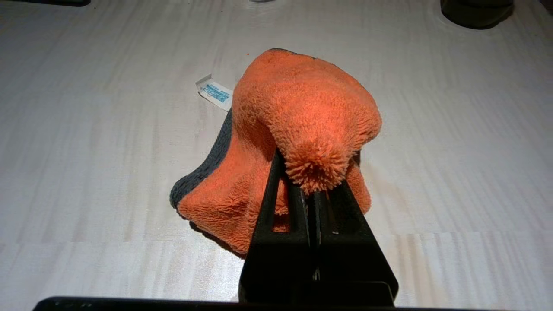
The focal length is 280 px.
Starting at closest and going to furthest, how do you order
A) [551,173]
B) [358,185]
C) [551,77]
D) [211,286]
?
[358,185], [211,286], [551,173], [551,77]

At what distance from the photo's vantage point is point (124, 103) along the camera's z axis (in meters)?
0.234

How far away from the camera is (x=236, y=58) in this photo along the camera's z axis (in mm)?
264

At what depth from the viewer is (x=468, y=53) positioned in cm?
27.8

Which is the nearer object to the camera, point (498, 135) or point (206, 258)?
point (206, 258)

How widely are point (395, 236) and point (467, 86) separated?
0.168 m

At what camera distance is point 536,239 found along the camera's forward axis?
7.45 inches

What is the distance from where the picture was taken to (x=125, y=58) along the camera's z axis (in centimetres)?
26.0

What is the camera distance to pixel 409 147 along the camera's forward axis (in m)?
0.222

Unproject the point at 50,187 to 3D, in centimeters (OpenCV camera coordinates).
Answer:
(-16.0, 2.0, 19.7)

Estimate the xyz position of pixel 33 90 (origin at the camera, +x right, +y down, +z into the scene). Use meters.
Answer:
(-0.209, -0.060, 0.239)

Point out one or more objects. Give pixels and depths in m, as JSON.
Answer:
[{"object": "tabletop", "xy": [453, 143], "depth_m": 0.225}]

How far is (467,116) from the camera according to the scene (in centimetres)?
23.9

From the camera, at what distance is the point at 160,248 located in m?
0.179

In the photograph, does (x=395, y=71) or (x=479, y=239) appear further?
(x=395, y=71)

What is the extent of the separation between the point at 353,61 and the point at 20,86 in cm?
29.7

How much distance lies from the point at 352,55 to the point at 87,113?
0.794ft

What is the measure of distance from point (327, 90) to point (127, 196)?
0.159 m
